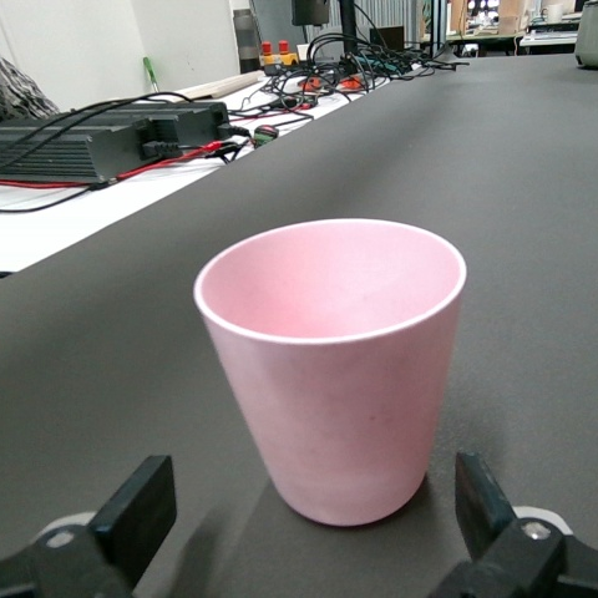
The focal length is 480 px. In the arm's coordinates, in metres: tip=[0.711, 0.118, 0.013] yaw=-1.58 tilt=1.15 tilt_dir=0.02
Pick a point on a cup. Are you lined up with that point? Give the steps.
Cup: at (334, 361)
Where the gripper would land, going straight down: (320, 500)
Offset right in the image ≈ 0.013 m
Offset up in the image ≈ -0.023 m, ignoring height (the point only appears above the landing spot because of the viewpoint)
Image right, in the arm's axes = (cos(yaw), sin(yaw)) = (cos(-1.58), sin(-1.58)) = (-0.009, -1.000)
Image up, in the arm's axes = (-sin(yaw), cos(yaw)) = (1.000, -0.009)
Move = offset right × image right + offset up × image up = 0.013 × (-0.009, -1.000) + (-0.023) × (1.000, -0.009) = (-0.023, -0.013) m
New position = tip + move = (0.711, 0.118) + (-0.023, -0.013) = (0.688, 0.105) m
Length of the move = √((-0.023)² + (-0.013)²) = 0.026 m
Lined up (within 0.02 m)? 0.026 ≥ 0.02, so no
